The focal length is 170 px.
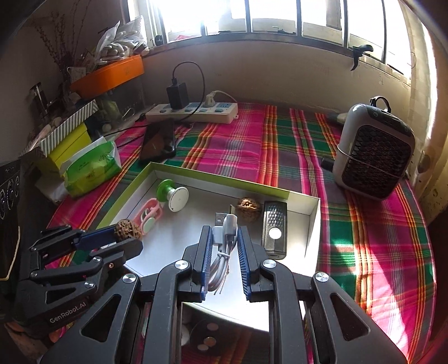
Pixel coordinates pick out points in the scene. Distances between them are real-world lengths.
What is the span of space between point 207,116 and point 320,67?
0.348 m

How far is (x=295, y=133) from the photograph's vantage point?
0.334 m

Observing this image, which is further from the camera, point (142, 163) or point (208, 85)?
point (208, 85)

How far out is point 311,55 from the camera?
1.040 ft

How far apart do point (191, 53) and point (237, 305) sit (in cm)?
60.6

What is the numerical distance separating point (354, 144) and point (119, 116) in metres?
0.611

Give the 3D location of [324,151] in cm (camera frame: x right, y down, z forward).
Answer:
(19.8, -7.2, 29.1)

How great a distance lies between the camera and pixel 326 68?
327 mm

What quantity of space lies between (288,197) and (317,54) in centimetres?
43.0

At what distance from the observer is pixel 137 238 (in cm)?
14.0

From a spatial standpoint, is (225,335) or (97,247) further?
(97,247)

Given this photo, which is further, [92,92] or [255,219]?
[92,92]

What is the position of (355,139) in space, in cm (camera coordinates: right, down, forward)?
(16.6, -6.1, 16.4)

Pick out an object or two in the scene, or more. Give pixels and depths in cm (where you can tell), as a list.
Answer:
- black remote [275,225]: 17.3 cm
- small heater [373,157]
- coiled white USB cable [224,241]

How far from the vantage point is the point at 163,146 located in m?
0.321

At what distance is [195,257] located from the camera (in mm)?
87

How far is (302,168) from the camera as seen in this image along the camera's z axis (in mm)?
260

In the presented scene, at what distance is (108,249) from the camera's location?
11.1cm
